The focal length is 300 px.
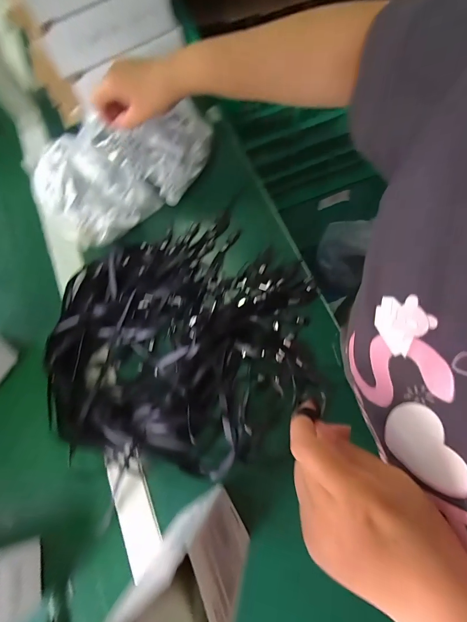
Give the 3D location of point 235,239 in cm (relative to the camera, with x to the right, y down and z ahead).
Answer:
(0.3, -10.5, 44.0)

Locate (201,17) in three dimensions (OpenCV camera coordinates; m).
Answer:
(-0.056, -0.520, 0.530)

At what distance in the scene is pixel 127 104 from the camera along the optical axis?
383 mm

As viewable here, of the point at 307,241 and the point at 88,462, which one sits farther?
the point at 307,241

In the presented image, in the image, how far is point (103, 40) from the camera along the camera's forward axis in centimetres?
44.8

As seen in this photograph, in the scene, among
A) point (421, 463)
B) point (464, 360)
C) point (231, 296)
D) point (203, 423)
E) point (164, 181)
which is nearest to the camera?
point (464, 360)

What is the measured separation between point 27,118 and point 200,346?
523mm

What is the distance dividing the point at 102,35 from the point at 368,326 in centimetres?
55.8

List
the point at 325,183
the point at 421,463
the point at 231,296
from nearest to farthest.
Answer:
the point at 421,463
the point at 231,296
the point at 325,183

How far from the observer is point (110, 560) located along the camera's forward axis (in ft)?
1.156

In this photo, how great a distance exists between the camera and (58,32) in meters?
0.426

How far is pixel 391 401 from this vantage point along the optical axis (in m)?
0.209

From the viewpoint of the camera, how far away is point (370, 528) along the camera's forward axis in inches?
6.49

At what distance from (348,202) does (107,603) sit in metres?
1.057

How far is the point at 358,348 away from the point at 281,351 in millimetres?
162

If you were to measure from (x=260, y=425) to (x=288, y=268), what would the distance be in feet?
0.695

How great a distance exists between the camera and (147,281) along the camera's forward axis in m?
0.423

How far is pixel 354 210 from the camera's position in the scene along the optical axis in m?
1.002

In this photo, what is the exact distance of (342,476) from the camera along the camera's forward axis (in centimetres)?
17.2

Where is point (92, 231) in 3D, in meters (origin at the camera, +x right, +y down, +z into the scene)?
(-0.205, -0.116, 0.437)

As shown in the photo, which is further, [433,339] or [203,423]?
[203,423]

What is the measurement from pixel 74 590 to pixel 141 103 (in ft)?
1.899

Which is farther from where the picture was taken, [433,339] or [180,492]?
[180,492]
